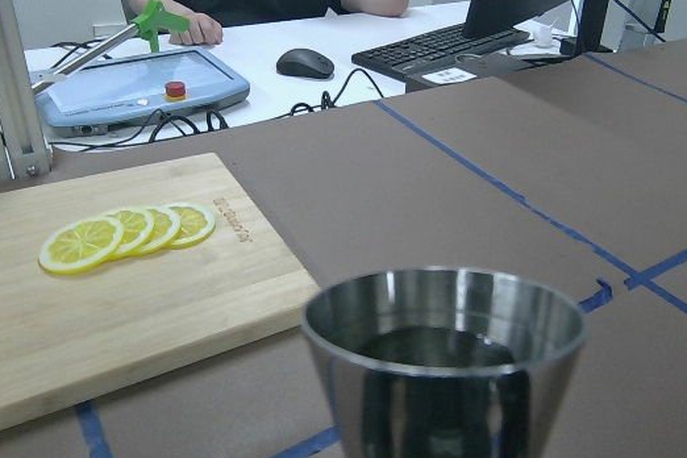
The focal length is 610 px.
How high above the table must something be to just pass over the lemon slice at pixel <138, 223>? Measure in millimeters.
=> Roughly 29 millimeters
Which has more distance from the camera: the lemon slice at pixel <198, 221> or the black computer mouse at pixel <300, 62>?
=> The black computer mouse
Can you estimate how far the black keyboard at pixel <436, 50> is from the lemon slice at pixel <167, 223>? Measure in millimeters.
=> Roughly 866 millimeters
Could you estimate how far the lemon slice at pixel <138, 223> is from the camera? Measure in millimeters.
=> Roughly 461 millimeters
